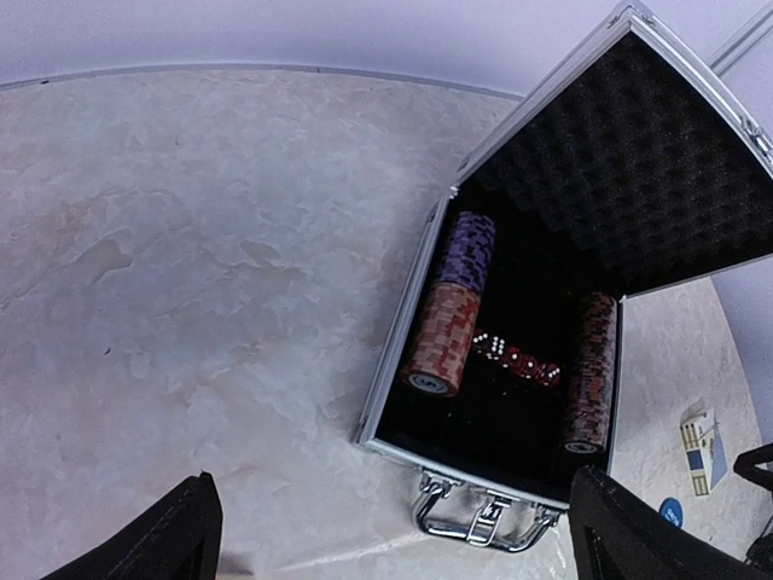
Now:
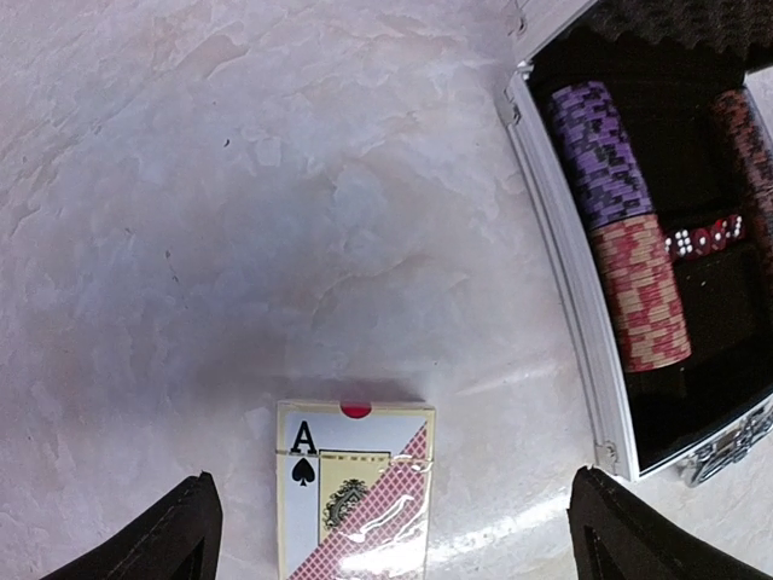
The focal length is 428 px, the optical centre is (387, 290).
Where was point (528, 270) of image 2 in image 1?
[338, 478]
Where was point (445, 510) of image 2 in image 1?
out of view
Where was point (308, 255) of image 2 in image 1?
[166, 457]
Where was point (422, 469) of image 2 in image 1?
out of view
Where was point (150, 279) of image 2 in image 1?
[44, 454]
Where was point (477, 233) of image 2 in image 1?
[298, 449]
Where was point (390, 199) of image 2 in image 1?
[231, 419]
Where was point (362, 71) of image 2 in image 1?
[221, 300]
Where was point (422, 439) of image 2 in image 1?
out of view
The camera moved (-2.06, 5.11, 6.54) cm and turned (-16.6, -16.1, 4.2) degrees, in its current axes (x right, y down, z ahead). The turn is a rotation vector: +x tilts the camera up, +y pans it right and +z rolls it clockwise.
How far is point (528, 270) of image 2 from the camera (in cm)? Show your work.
In image 1: (338, 478)
Lens distortion: too large to triangulate
Depth by eye ≈ 20.4 cm
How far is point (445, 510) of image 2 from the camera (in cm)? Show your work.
In image 1: out of view, so can't triangulate
Depth by eye ≈ 18.4 cm
